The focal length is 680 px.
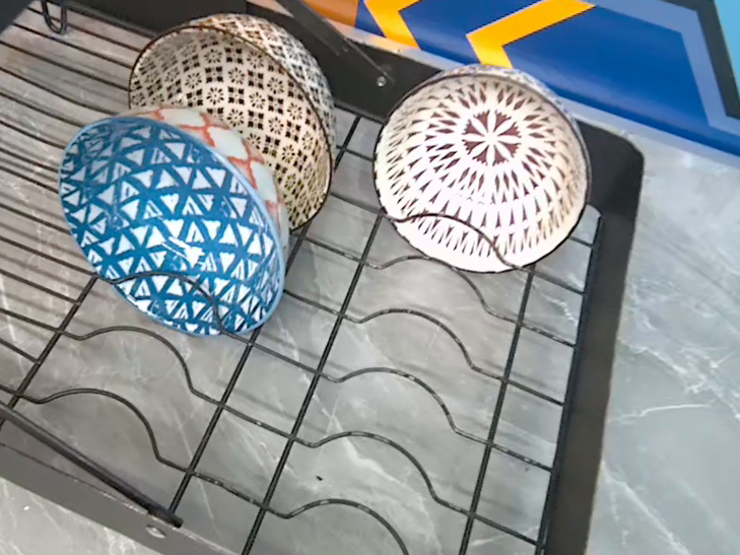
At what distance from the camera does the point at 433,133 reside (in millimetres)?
410

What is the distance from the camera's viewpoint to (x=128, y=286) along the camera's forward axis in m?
0.341

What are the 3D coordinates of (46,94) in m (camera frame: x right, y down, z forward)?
(-0.214, -0.111, 0.443)

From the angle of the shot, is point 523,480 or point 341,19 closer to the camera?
point 523,480

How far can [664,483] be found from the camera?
370mm

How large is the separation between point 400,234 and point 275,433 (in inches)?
5.45

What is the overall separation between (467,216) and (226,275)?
0.551 feet

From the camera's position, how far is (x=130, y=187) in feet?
1.006

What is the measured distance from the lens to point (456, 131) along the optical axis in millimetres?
412

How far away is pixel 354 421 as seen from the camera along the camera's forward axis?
1.145ft

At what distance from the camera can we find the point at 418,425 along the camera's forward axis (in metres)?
0.354

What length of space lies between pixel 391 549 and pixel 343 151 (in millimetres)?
228

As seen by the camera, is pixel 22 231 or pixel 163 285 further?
pixel 22 231

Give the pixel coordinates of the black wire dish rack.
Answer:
[579,476]

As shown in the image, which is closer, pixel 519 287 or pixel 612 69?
pixel 519 287

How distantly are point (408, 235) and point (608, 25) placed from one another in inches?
8.91

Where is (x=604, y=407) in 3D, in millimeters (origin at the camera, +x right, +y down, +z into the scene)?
(102, 55, 308)

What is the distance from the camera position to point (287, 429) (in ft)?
1.118

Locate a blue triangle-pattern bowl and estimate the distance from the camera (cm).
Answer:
[170,222], 30.9 cm
